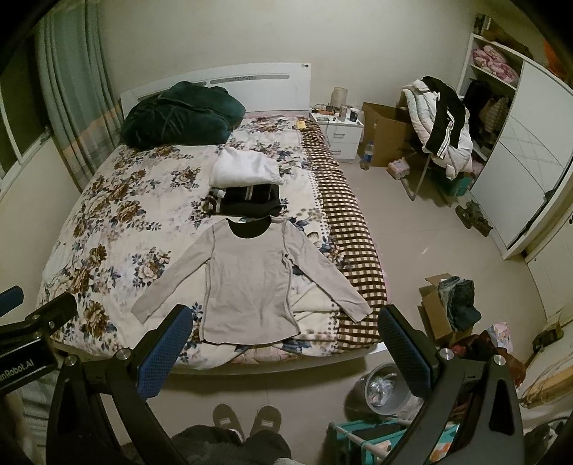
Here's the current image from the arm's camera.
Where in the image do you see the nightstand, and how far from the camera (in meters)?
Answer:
(338, 130), 2.13 metres
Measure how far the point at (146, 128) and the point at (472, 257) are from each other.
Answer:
About 3.32 metres
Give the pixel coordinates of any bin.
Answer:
(387, 388)
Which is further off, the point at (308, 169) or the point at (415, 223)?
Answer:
The point at (415, 223)
